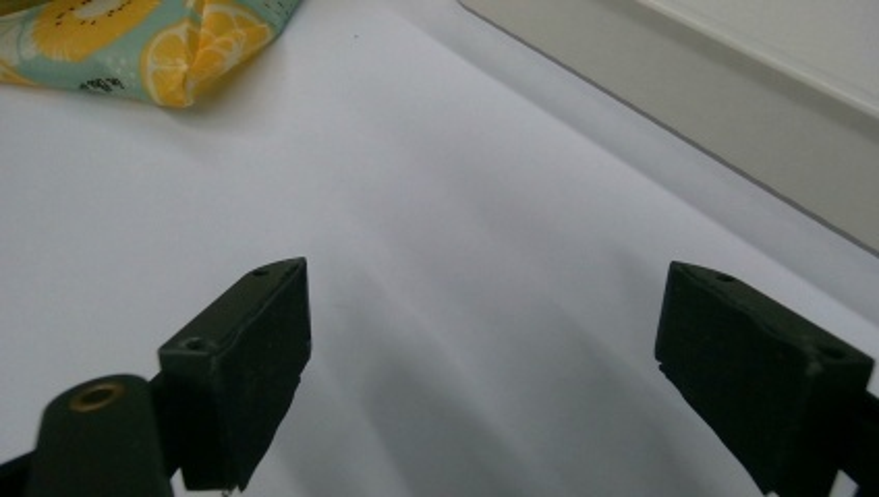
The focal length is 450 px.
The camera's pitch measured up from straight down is 26°.
